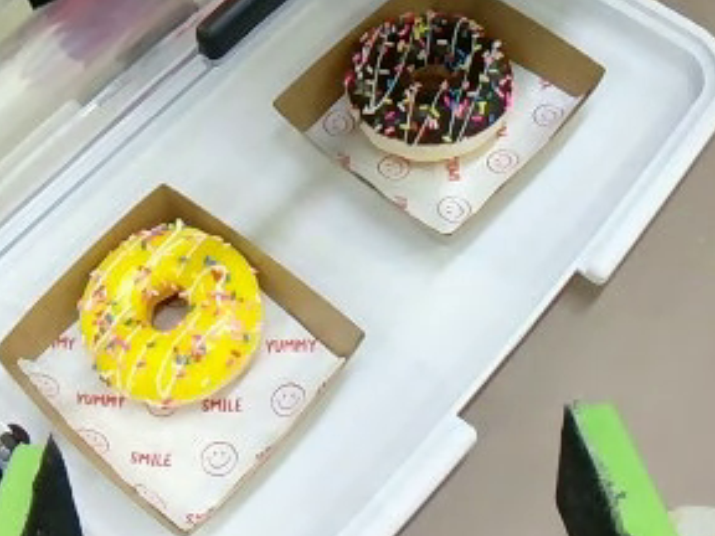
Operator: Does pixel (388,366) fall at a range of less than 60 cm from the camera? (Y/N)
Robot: Y.
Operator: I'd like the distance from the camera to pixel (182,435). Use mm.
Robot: 428
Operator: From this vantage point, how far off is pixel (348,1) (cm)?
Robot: 55.6
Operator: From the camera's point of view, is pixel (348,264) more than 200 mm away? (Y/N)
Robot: Y.
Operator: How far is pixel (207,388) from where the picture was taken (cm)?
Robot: 42.6
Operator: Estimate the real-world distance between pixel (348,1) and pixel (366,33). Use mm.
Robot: 63
